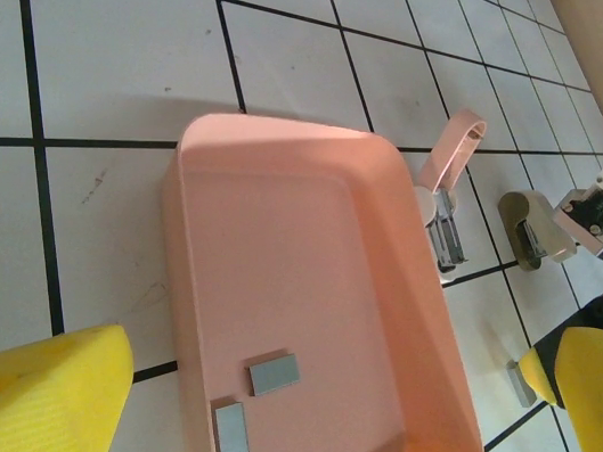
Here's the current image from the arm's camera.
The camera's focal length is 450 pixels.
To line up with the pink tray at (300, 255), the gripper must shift left.
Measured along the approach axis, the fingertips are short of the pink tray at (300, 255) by 13.0 centimeters.
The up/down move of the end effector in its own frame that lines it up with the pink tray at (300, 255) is 6.8 centimeters down.
